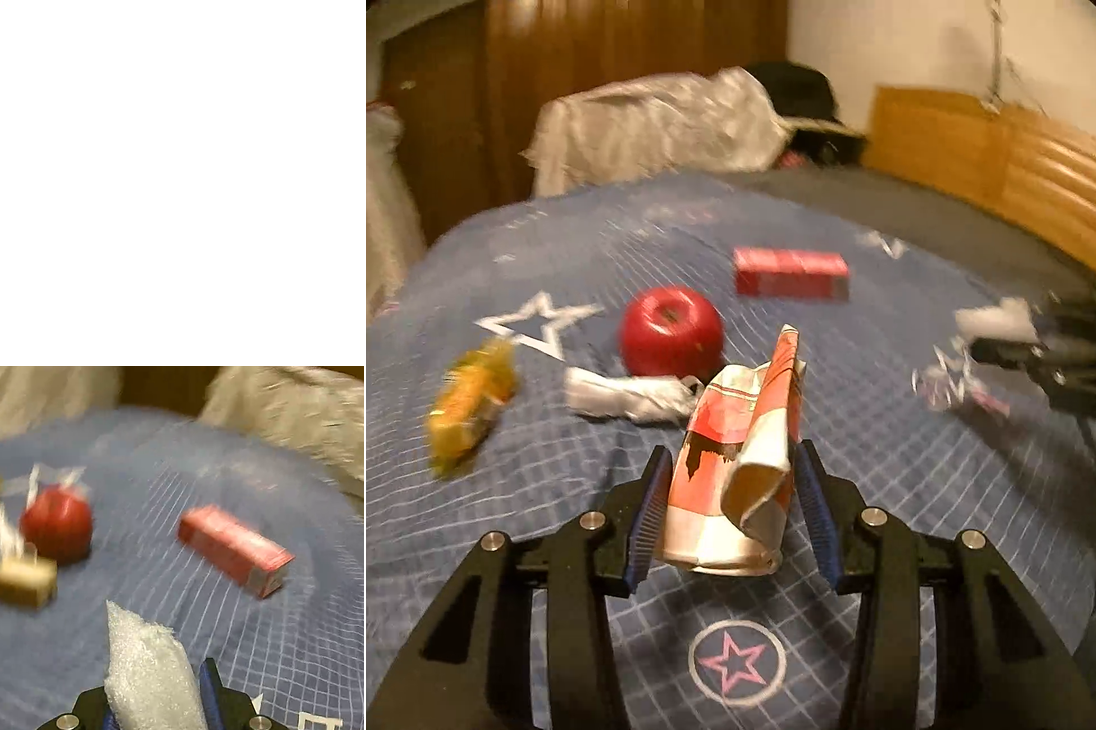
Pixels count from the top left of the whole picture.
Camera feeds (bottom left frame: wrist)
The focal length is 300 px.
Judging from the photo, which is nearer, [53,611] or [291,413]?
[53,611]

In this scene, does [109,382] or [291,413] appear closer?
[291,413]

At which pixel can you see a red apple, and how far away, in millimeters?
(56, 526), 243 millimeters

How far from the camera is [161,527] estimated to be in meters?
0.33

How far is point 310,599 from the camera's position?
10.86 inches

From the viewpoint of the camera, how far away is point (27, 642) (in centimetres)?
16.7

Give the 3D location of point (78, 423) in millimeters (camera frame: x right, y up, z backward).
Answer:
(-274, 353, -736)

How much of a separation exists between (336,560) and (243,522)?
137mm

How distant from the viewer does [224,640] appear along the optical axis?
20.8 centimetres

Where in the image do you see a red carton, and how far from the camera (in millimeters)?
(237,549), 268 millimeters

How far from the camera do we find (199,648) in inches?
7.75

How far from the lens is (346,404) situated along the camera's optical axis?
117.0 cm

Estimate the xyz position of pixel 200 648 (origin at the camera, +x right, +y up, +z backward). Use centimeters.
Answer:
(1.3, -6.9, -19.7)

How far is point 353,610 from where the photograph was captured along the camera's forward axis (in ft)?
0.90

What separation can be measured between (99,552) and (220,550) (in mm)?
112

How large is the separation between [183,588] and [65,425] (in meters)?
0.65

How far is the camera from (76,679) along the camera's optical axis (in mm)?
154

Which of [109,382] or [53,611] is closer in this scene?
[53,611]

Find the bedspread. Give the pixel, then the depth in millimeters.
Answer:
[309, 648], 216 millimeters
